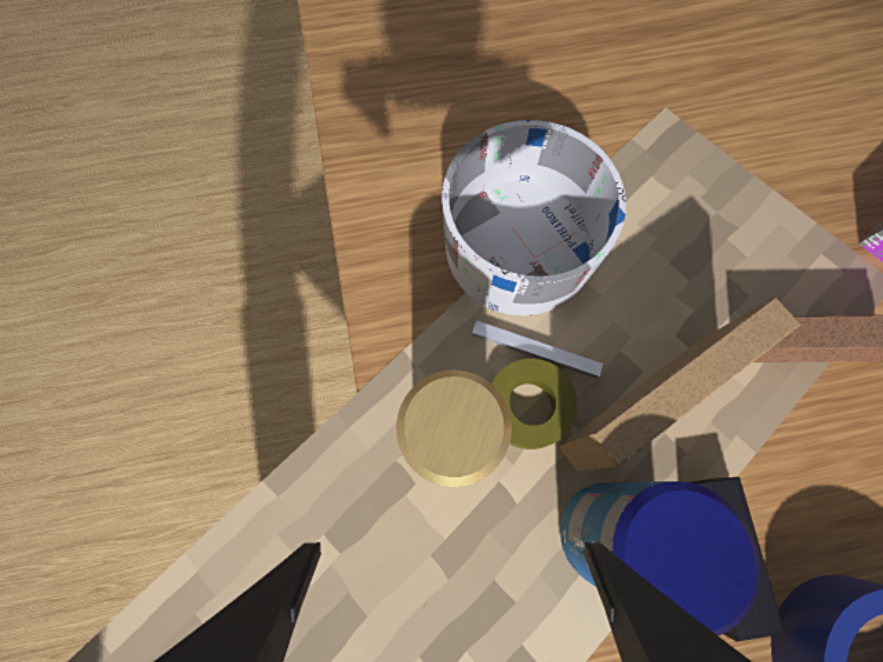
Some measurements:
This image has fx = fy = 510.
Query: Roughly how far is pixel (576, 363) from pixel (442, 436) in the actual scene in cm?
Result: 17cm
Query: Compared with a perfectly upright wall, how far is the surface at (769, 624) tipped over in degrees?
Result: 90°
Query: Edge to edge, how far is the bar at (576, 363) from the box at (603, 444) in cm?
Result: 2cm
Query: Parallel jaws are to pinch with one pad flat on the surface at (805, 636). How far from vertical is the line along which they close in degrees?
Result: 90°
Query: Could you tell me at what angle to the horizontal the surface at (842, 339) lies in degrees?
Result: 1°
